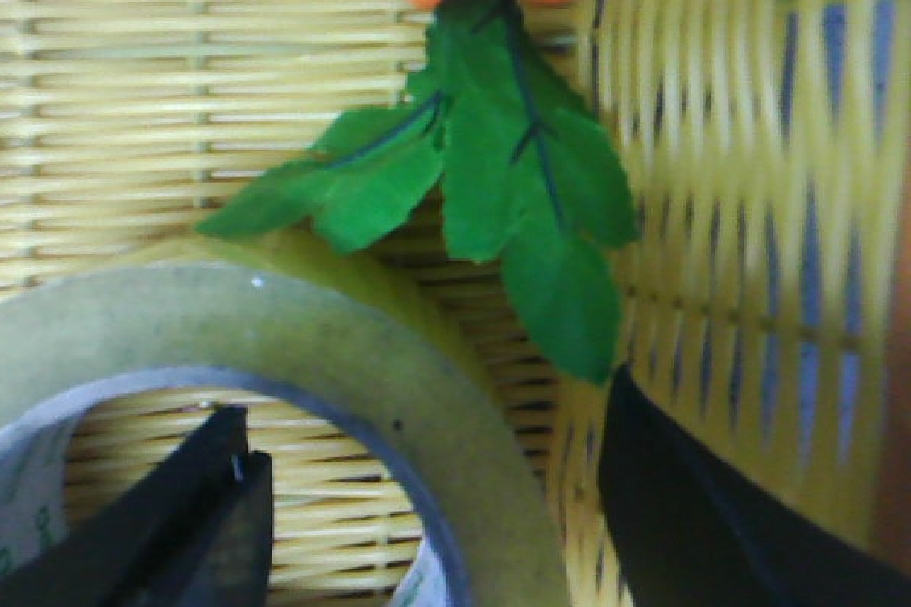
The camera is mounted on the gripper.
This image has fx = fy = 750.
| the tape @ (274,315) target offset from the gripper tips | left 2.3 centimetres, up 2.6 centimetres and back 0.3 centimetres |
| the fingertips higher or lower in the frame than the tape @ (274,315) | lower |
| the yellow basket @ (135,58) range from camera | 15.2 centimetres |
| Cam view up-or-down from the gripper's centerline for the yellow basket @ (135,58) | up |
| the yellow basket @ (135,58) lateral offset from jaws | left 6.0 centimetres |
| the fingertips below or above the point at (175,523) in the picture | above |
